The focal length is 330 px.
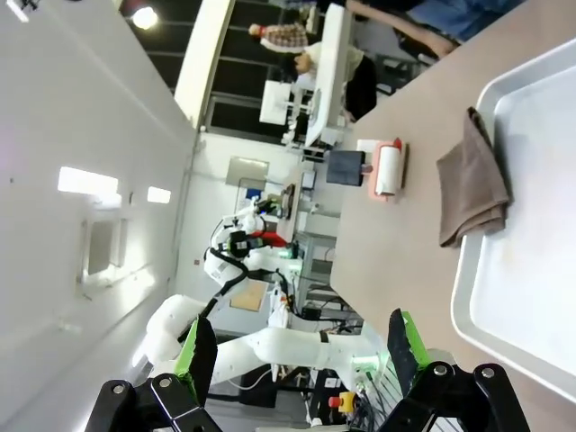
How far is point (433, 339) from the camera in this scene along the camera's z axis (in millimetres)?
484

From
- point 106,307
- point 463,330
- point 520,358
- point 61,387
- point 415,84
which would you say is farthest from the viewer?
point 106,307

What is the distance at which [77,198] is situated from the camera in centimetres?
231.3

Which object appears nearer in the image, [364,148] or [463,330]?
[463,330]

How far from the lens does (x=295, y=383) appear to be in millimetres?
3061

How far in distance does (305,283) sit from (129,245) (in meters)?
2.202

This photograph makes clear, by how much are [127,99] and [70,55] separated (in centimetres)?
104.7

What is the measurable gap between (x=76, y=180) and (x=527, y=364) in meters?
2.835

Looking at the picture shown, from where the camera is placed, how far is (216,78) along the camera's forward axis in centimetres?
548.4

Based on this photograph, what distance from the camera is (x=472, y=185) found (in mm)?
412

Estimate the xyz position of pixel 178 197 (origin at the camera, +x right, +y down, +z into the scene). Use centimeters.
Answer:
(-173.1, -38.0, 502.9)

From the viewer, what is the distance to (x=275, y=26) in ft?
13.610

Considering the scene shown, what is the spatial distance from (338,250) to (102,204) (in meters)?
2.507

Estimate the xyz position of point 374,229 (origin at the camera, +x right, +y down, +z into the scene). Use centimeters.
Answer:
(22.4, 1.9, 83.1)

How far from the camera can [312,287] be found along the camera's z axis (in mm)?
2550

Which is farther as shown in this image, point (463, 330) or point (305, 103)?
point (305, 103)

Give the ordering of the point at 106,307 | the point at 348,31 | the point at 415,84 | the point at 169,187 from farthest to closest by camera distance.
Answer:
the point at 169,187, the point at 106,307, the point at 348,31, the point at 415,84

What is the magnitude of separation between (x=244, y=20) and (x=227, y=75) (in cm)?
116.2

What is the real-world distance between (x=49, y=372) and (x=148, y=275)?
223.6 centimetres

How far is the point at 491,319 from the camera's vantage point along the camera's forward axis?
0.353m

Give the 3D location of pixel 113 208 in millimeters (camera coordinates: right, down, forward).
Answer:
(-1744, -132, 2992)

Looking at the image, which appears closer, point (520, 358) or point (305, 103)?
point (520, 358)

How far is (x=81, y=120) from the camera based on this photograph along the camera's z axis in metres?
2.161
